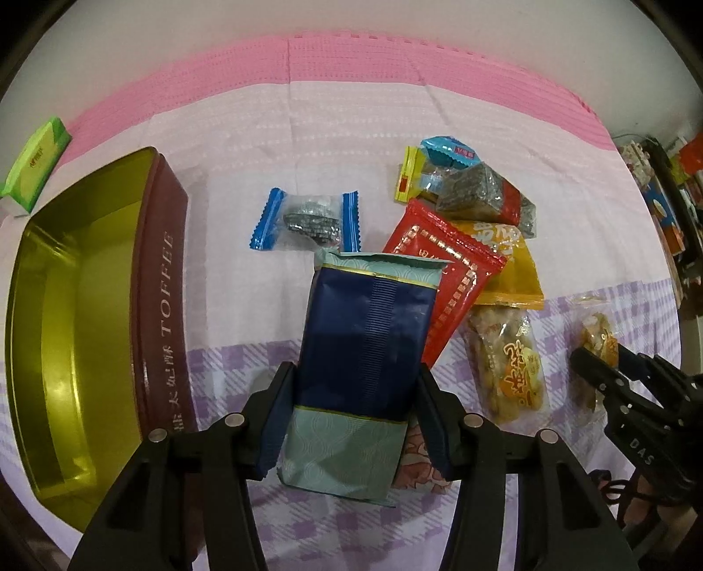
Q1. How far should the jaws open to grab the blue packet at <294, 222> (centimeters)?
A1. approximately 3.2 cm

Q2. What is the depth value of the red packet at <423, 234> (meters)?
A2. approximately 0.131 m

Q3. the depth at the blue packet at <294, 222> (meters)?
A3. approximately 0.142 m

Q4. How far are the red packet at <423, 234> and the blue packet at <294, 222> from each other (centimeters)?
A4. approximately 6.9 cm

